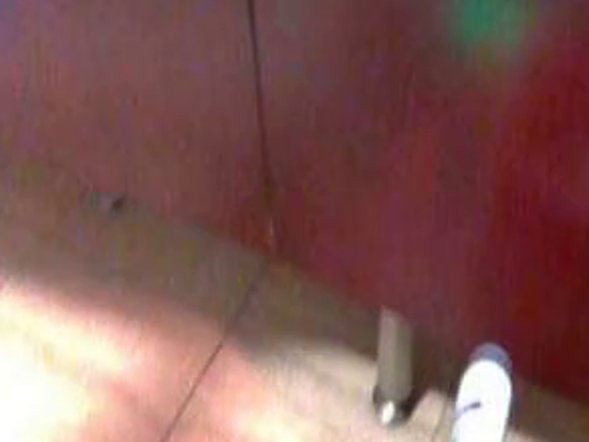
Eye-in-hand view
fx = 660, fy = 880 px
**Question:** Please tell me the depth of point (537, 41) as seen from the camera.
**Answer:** 46cm

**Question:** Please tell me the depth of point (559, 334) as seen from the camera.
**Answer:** 58cm

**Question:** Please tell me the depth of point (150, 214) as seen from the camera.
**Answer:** 108cm

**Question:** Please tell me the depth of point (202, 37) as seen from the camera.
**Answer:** 63cm

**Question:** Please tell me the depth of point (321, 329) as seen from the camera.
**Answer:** 93cm

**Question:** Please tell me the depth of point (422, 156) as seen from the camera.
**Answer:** 58cm

